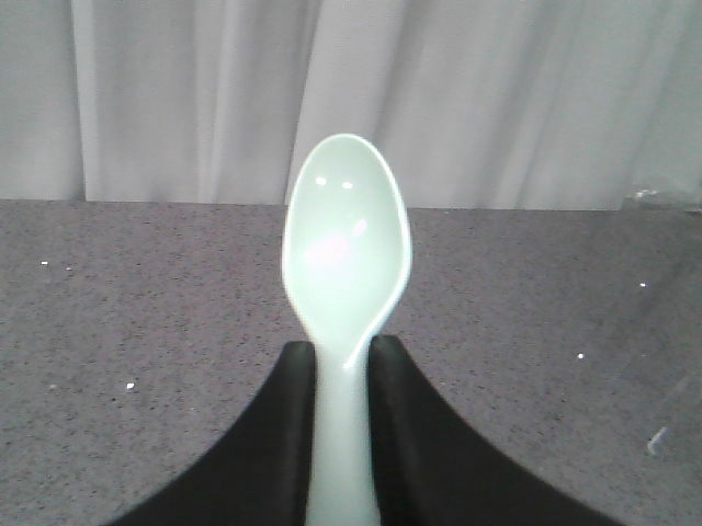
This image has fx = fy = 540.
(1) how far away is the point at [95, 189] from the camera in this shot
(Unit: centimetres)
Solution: ~61.5 centimetres
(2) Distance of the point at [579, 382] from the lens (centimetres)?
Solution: ~52.6 centimetres
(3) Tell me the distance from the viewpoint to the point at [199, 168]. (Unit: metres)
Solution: ~0.645 metres
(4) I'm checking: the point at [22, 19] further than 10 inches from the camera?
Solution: Yes
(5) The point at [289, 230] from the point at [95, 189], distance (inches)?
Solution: ~20.7 inches
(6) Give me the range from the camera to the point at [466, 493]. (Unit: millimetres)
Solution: ~65 millimetres
